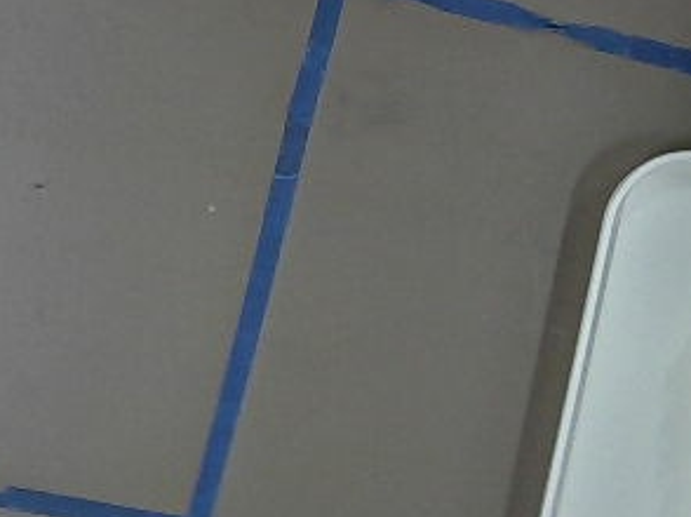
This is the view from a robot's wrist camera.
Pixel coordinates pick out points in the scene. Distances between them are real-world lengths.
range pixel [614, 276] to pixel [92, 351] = 8.6 inches
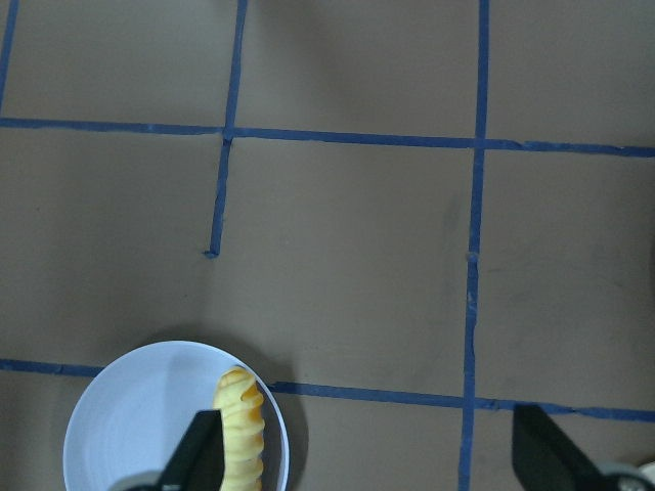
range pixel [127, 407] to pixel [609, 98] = 21.2 inches
